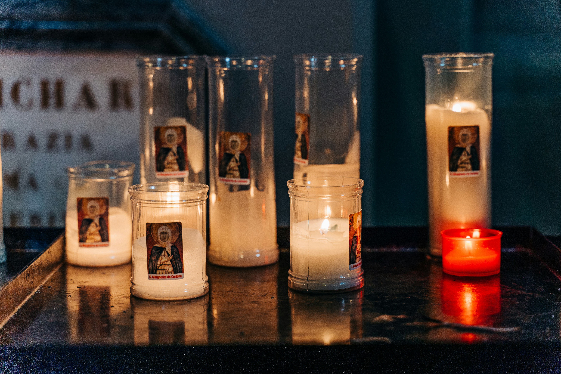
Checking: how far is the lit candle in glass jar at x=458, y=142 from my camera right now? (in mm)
I'd estimate 807 millimetres.
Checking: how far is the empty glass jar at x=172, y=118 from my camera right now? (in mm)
I'd estimate 821 millimetres.
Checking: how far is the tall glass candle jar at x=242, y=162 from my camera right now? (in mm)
I'd estimate 809 millimetres.
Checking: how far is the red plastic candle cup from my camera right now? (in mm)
I'd estimate 781 millimetres.
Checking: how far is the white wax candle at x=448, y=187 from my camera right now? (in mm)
I'd estimate 819 millimetres.
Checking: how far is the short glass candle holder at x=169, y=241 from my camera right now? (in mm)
I'd estimate 726 millimetres.
